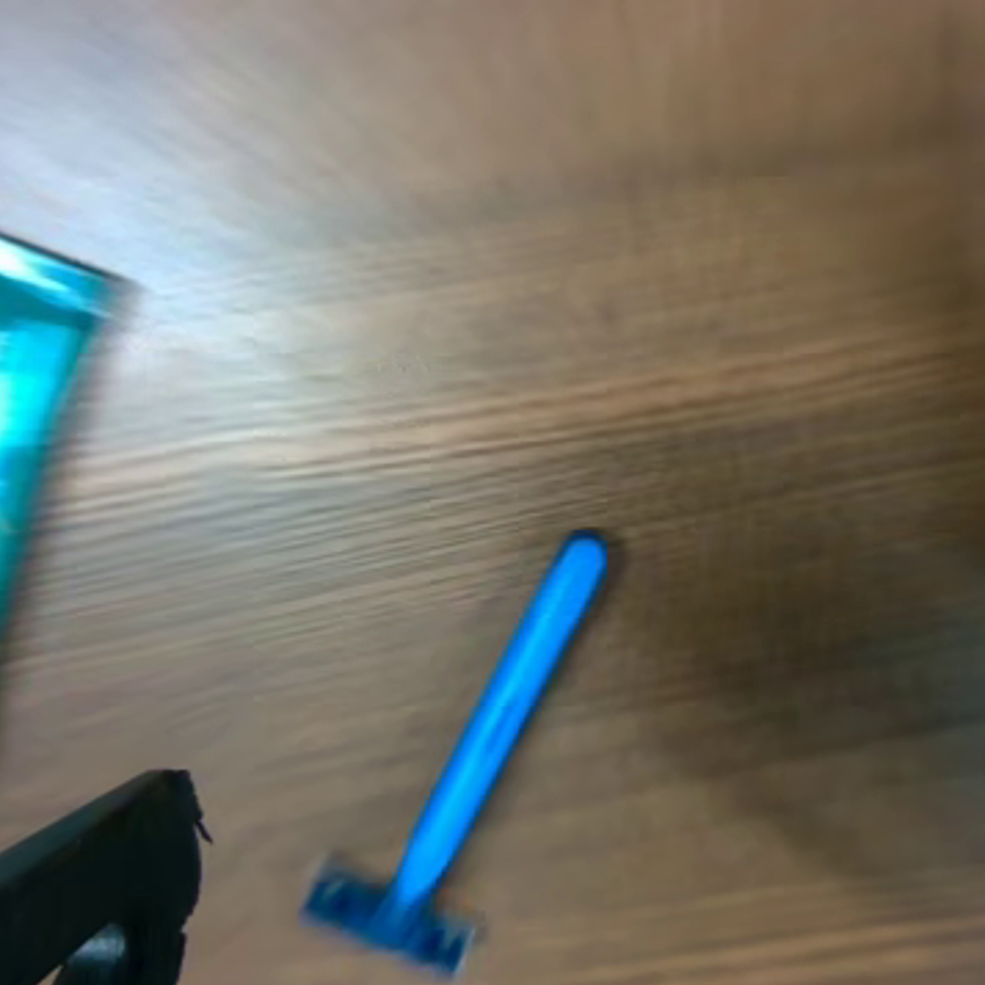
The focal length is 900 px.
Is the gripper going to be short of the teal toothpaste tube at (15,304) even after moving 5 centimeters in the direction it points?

yes

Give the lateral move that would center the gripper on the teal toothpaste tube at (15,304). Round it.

left by 5 inches

